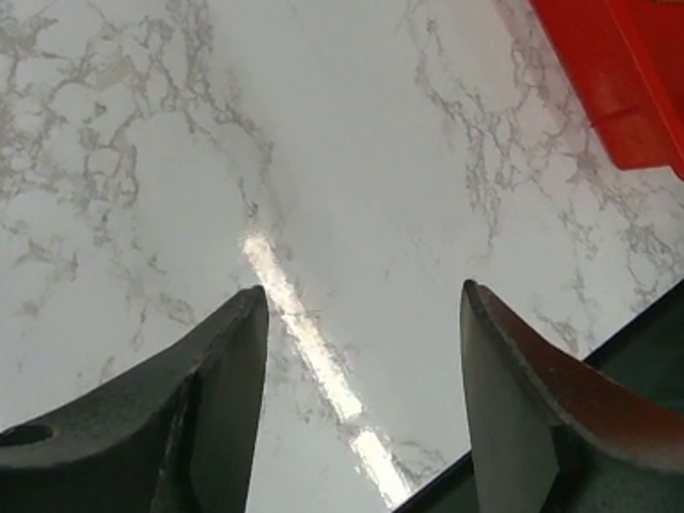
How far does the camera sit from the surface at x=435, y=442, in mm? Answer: 439
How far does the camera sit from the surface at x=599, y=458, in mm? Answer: 63
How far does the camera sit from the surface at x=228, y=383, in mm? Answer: 110
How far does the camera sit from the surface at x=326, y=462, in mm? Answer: 413
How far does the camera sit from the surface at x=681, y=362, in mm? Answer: 512
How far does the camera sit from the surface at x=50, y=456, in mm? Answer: 64
